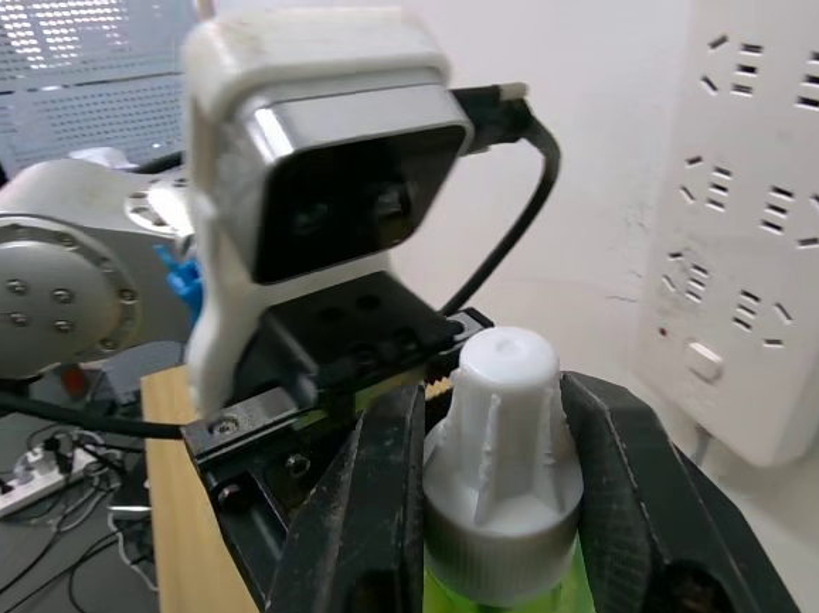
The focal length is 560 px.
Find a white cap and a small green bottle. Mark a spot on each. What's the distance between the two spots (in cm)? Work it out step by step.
White cap: pixel (500, 460), depth ≈ 7.9 cm
Small green bottle: pixel (507, 595), depth ≈ 8.5 cm
Offset in the image plane ≈ 2.2 cm
Depth offset = 8.5 − 7.9 = 0.6 cm
Total distance = √(offset in the image plane² + depth offset²) = √(2.2² + 0.6²) = 2.3 cm
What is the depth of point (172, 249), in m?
0.182
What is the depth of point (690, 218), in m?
0.230
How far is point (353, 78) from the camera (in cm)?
9.2
